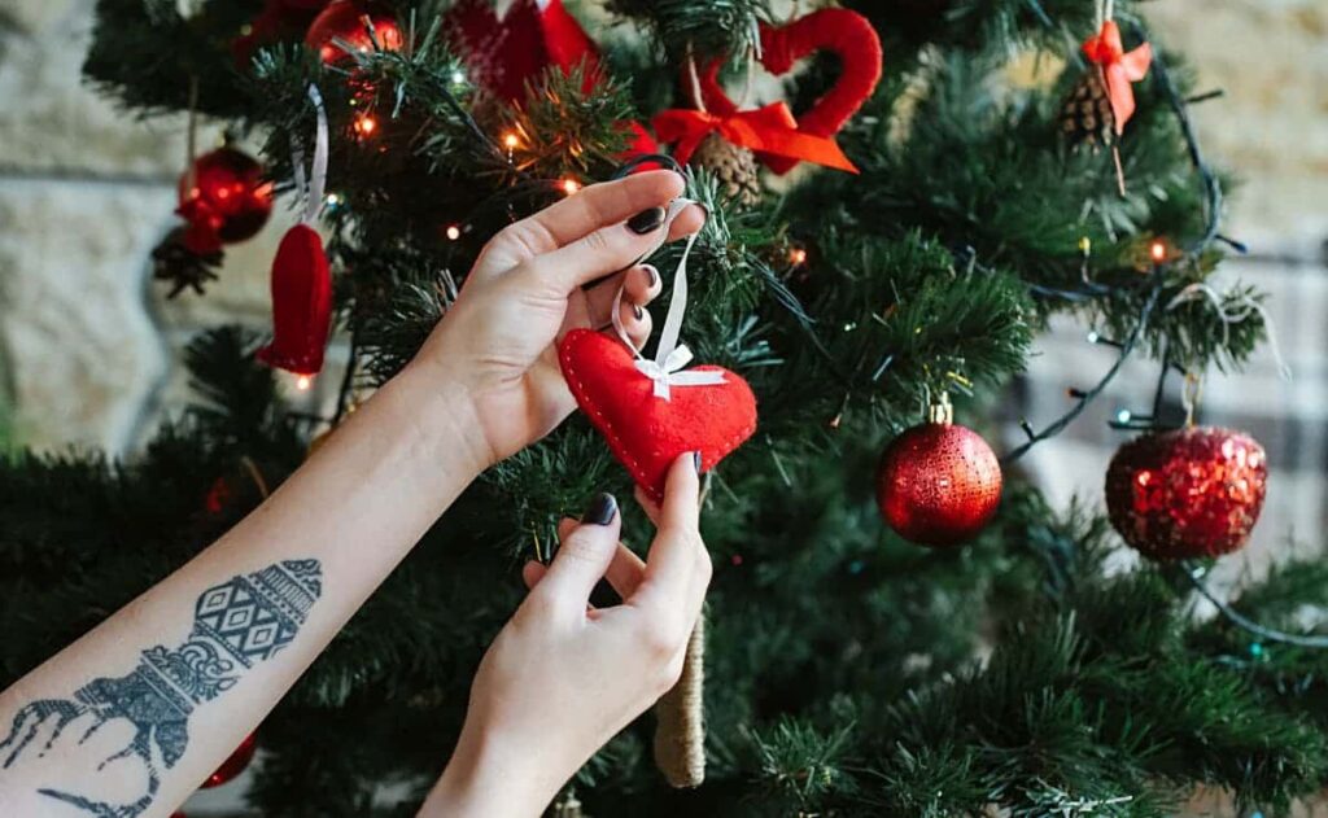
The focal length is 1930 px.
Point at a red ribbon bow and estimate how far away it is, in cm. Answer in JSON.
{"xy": [750, 134], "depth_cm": 91.5}
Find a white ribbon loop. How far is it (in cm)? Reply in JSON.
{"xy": [673, 327], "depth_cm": 80.5}
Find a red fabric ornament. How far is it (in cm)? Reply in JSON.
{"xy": [652, 415], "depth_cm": 79.3}
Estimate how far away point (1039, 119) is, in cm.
112.3
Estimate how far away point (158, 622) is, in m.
0.775
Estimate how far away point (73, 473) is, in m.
1.145
